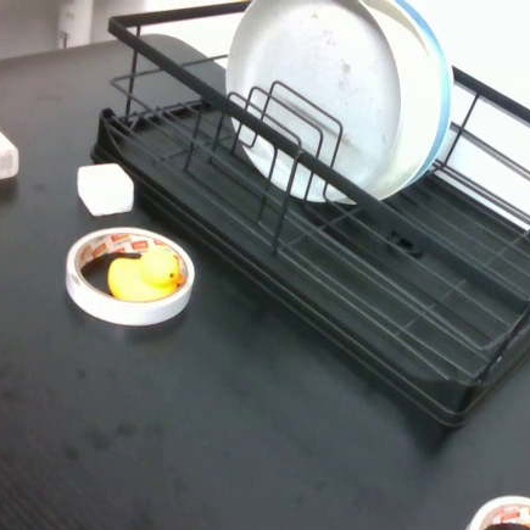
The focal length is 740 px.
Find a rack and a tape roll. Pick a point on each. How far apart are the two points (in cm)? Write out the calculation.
Rack: at (440, 280), depth ≈ 67.8 cm
Tape roll: at (121, 240), depth ≈ 58.4 cm
Difference in the image plane ≈ 26.6 cm
Depth difference = 67.8 − 58.4 = 9.4 cm
Distance = √(difference in the image plane² + depth difference²) = √(26.6² + 9.4²) = 28.2 cm
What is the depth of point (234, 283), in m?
0.602
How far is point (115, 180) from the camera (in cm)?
61.8
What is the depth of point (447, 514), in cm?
49.5
